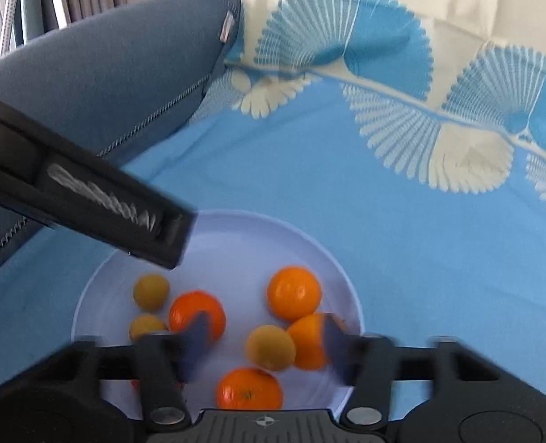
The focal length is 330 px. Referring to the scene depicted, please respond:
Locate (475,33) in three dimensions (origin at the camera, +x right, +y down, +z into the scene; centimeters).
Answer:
(27.6, -26.3, 34.3)

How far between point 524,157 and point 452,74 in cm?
15.3

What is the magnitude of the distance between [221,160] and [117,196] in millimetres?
260

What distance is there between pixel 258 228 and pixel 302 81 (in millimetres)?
254

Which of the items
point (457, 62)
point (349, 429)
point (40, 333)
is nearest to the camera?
point (349, 429)

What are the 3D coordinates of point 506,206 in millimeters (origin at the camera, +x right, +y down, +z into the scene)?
(267, -21, 317)

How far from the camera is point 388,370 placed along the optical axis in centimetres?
7.3

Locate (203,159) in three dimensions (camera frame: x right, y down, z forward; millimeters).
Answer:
(-74, -66, 345)

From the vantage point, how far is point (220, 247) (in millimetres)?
258

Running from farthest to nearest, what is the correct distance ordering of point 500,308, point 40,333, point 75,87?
1. point 75,87
2. point 500,308
3. point 40,333

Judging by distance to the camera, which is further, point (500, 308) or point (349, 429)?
point (500, 308)

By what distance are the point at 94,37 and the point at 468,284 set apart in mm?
454

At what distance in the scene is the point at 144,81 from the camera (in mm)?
344

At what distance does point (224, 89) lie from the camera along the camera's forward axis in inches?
18.52

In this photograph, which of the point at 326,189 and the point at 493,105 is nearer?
the point at 326,189

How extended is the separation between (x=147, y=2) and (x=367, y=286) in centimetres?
48.3

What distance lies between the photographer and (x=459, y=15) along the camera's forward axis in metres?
0.341

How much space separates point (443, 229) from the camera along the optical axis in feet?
0.965

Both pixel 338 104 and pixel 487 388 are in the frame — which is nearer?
pixel 487 388

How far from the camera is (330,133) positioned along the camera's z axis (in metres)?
0.363

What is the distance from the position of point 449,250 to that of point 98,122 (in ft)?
1.197

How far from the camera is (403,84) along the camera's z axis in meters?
0.410

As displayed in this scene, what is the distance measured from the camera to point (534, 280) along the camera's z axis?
0.816 feet
